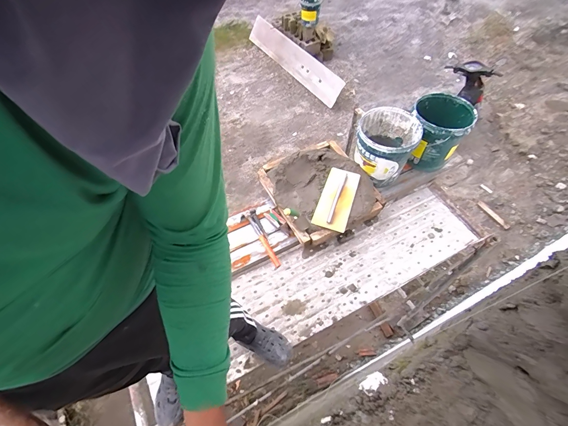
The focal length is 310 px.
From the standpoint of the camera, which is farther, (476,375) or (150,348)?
(150,348)

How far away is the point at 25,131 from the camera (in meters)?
0.153

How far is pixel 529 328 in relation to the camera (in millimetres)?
368

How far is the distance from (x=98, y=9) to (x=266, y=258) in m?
1.401

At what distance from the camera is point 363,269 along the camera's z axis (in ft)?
4.874

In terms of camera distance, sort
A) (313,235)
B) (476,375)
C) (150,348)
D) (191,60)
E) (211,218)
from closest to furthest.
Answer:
(191,60), (211,218), (476,375), (150,348), (313,235)

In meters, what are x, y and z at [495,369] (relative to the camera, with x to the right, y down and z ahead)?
(0.317, 0.235, 0.458)

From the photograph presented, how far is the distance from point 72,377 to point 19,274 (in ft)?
1.181

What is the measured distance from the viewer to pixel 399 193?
174.7 centimetres

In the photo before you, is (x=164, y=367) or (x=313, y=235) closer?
(x=164, y=367)

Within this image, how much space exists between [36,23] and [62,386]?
1.894ft

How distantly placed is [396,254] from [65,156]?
1.544 metres

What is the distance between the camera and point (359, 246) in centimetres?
155.6

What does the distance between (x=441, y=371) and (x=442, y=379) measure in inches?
0.50

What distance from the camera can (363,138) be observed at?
150.0 cm

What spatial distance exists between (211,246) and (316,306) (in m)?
1.113

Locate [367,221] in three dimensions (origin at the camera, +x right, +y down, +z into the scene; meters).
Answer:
(0.445, 0.046, 1.626)

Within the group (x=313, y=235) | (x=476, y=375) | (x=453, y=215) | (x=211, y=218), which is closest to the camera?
(x=211, y=218)

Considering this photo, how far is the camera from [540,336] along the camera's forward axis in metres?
0.358

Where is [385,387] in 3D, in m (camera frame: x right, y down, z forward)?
(0.161, 0.277, 0.485)

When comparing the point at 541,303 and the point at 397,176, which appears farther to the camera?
the point at 397,176

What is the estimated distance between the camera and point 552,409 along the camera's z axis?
0.389 meters

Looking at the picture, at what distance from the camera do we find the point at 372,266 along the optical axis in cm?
149.3
